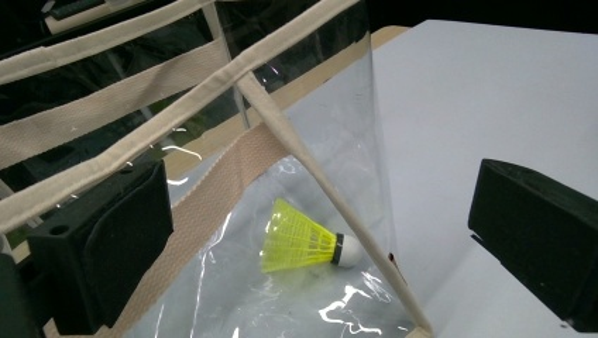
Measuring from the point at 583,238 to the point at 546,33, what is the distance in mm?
576

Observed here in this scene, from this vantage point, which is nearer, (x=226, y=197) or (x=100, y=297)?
(x=100, y=297)

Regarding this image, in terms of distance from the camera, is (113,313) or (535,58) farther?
(535,58)

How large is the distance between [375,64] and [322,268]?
1.249ft

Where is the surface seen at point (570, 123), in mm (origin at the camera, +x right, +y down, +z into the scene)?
(293, -50, 328)

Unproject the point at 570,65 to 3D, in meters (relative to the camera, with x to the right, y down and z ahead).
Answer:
(0.358, -0.137, 0.401)

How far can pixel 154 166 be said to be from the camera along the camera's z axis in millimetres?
82

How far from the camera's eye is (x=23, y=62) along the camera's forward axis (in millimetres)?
179

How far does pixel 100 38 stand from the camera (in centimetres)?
19.1

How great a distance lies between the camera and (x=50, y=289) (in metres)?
0.057

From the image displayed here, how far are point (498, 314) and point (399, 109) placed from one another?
270mm

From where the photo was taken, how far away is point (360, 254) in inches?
10.26

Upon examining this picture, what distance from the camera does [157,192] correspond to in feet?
0.265

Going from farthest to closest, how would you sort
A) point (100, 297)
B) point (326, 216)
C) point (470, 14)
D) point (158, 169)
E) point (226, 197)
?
point (470, 14), point (326, 216), point (226, 197), point (158, 169), point (100, 297)

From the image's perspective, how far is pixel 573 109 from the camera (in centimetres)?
34.2

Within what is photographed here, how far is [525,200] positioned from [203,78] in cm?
23.9

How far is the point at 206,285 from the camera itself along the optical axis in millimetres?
279
